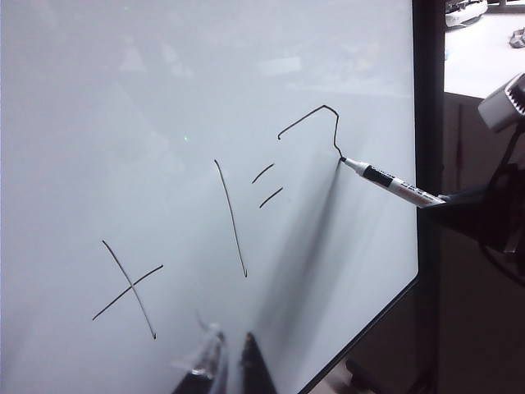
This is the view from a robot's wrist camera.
[INFO] TCP advance needed to reach the marker pen near (422, 199): 24 centimeters
[INFO] gripper-frame vertical shift to the whiteboard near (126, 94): Up by 2 centimeters
[INFO] TCP approach offset of the whiteboard: 18 centimeters
